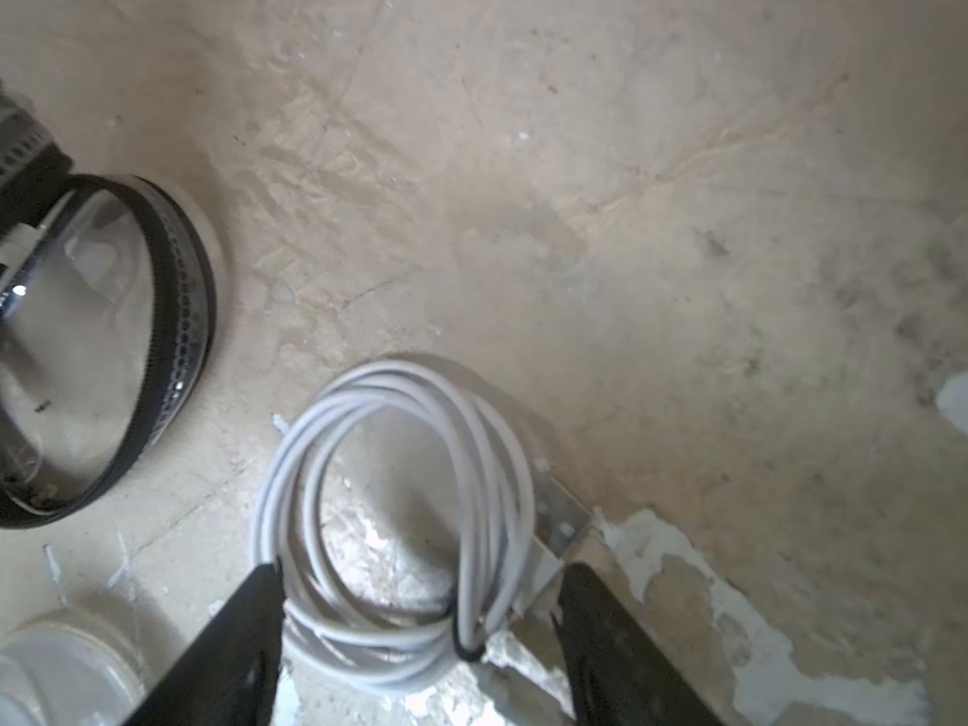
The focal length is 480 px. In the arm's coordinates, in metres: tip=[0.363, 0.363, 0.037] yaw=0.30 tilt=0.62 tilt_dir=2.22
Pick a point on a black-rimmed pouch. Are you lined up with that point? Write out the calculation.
Black-rimmed pouch: at (84, 352)
Going straight down, the gripper lands at: (445, 553)
Offset right in the picture ≈ -0.113 m
Offset up in the picture ≈ 0.047 m
Picture right, in the arm's axes = (cos(yaw), sin(yaw)) = (cos(0.30), sin(0.30)) = (0.955, 0.296)
Picture up, in the arm's axes = (-sin(yaw), cos(yaw)) = (-0.296, 0.955)
Move = offset right * picture right + offset up * picture up = -0.113 * (0.955, 0.296) + 0.047 * (-0.296, 0.955) = (-0.122, 0.011) m
Target = tip + move = (0.363, 0.363) + (-0.122, 0.011) = (0.241, 0.374) m
Length of the move = sqrt((-0.122)^2 + 0.011^2) = 0.122 m
Lined up (within 0.02 m)? 0.122 >= 0.02, so no
